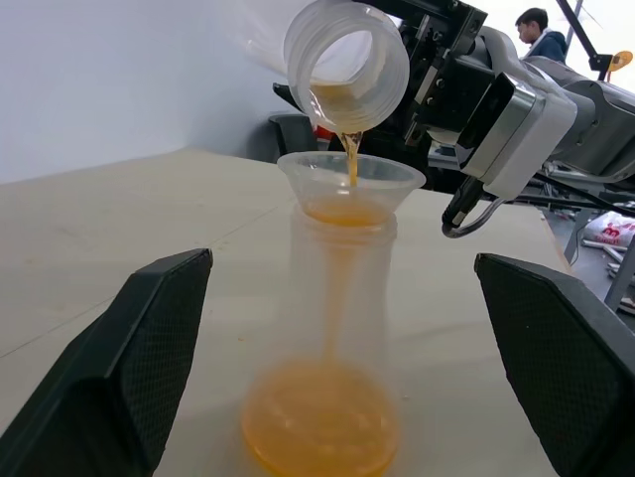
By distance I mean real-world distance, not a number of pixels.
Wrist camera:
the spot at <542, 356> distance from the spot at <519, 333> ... 0.8 centimetres
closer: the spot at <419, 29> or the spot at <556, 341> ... The spot at <556, 341>
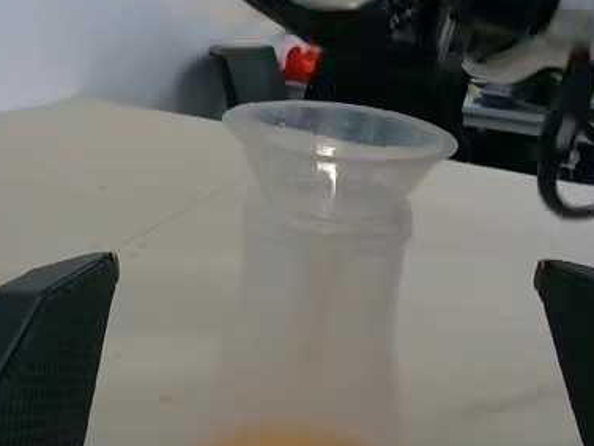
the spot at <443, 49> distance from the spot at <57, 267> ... 17.1 centimetres
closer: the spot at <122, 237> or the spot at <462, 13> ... The spot at <462, 13>
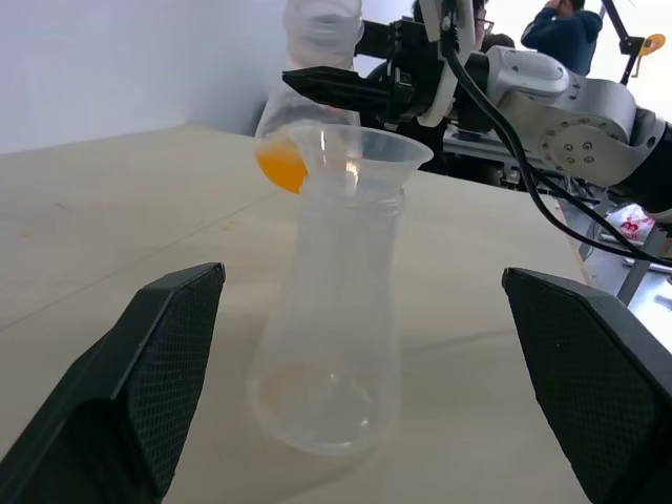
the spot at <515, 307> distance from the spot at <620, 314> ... 2.8 centimetres
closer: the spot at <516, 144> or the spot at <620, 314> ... The spot at <620, 314>
